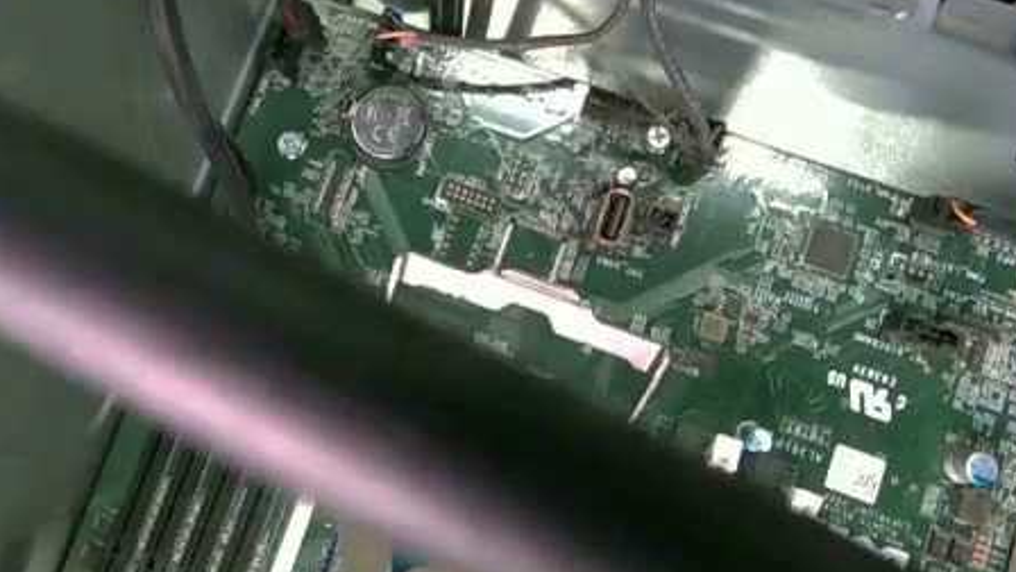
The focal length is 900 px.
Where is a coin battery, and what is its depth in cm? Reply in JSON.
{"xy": [388, 123], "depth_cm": 24.6}
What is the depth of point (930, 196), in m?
0.235
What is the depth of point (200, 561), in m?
0.235
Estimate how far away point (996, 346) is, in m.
0.231
